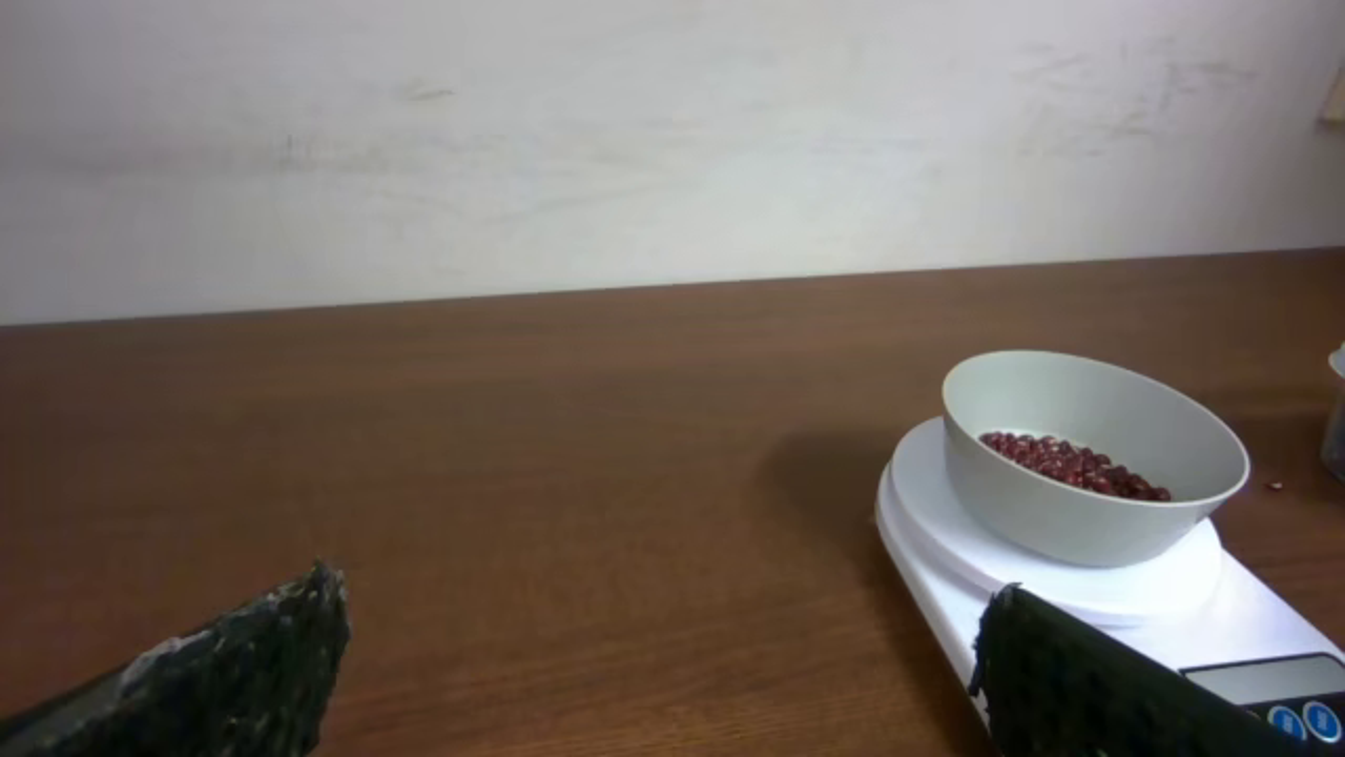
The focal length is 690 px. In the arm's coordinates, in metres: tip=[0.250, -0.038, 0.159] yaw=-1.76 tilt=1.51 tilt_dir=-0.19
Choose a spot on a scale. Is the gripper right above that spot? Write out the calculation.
Scale: at (1261, 619)
Spot straight below the gripper: below the picture
Offset right in the picture ≈ 0.249 m
Offset up in the picture ≈ 0.132 m
Picture right, in the arm's axes = (cos(yaw), sin(yaw)) = (cos(-1.76), sin(-1.76)) = (-0.188, -0.982)
Picture up, in the arm's axes = (-sin(yaw), cos(yaw)) = (0.982, -0.188)
Move = offset right × picture right + offset up × picture up = 0.249 × (-0.188, -0.982) + 0.132 × (0.982, -0.188) = (0.083, -0.269) m
Goal = tip + move = (0.250, -0.038) + (0.083, -0.269) = (0.333, -0.307) m
Distance to move = √(0.083² + (-0.269)²) = 0.282 m
Lined up (within 0.02 m)? 0.282 ≥ 0.02, so no
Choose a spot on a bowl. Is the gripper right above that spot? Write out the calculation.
Bowl: at (1091, 451)
Spot straight below the gripper: below the picture
Offset right in the picture ≈ 0.216 m
Offset up in the picture ≈ 0.219 m
Picture right, in the arm's axes = (cos(yaw), sin(yaw)) = (cos(-1.76), sin(-1.76)) = (-0.188, -0.982)
Picture up, in the arm's axes = (-sin(yaw), cos(yaw)) = (0.982, -0.188)
Move = offset right × picture right + offset up × picture up = 0.216 × (-0.188, -0.982) + 0.219 × (0.982, -0.188) = (0.174, -0.253) m
Goal = tip + move = (0.250, -0.038) + (0.174, -0.253) = (0.424, -0.291) m
Distance to move = √(0.174² + (-0.253)²) = 0.307 m
Lined up (within 0.02 m)? 0.307 ≥ 0.02, so no
